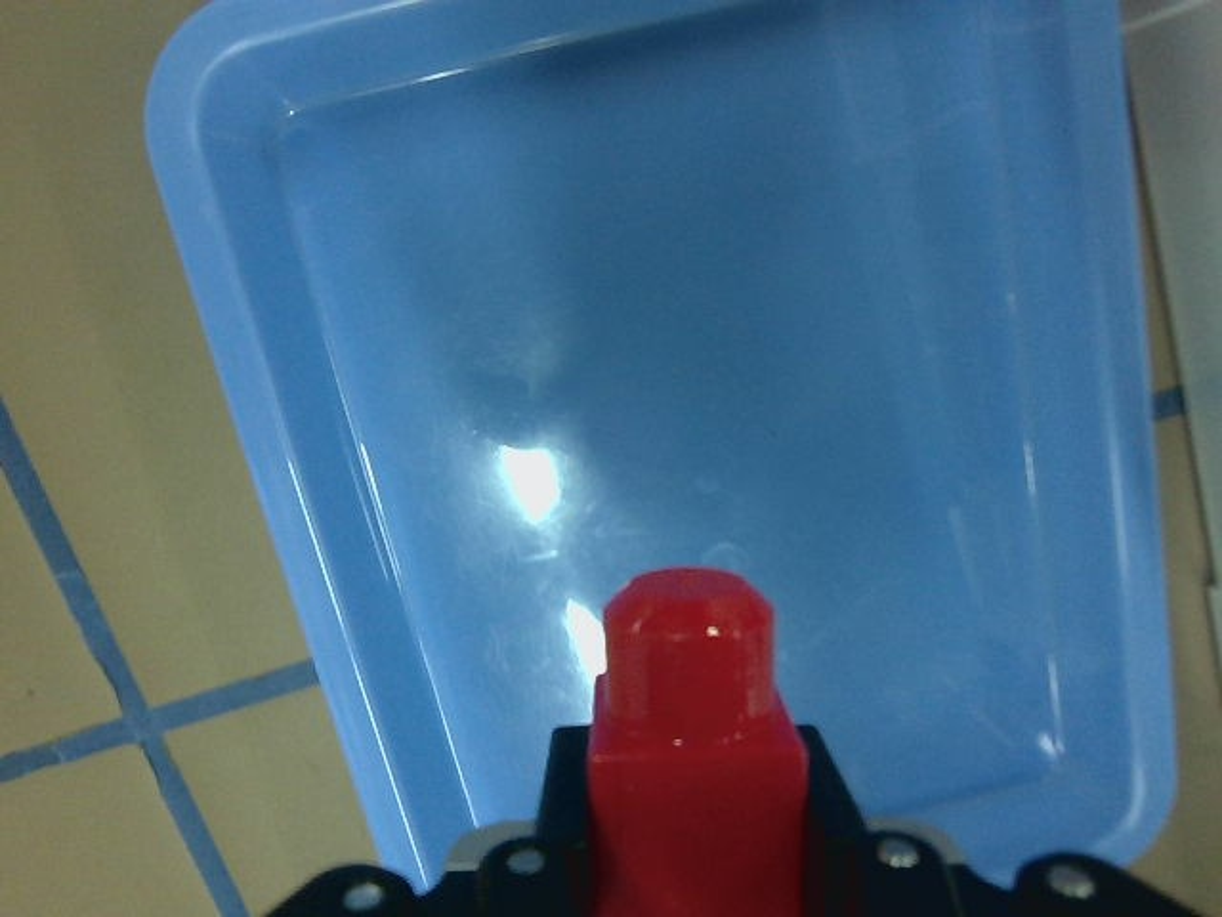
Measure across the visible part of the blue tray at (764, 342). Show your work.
Physical span ≈ 27.0 cm
Edges: (243, 446), (1150, 434)
Span in pixels = √((1150 − 243)² + (446 − 434)²) = 907 px
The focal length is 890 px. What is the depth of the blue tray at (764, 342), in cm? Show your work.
Depth = focal length × physical span / span in pixels = 890 × 27.0 / 907 = 26.5 cm
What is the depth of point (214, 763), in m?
0.305
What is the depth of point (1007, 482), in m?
0.297
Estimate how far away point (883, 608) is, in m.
0.305
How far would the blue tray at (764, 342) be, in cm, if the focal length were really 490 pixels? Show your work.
Depth = focal length × physical span / span in pixels = 490 × 27.0 / 907 = 14.6 cm
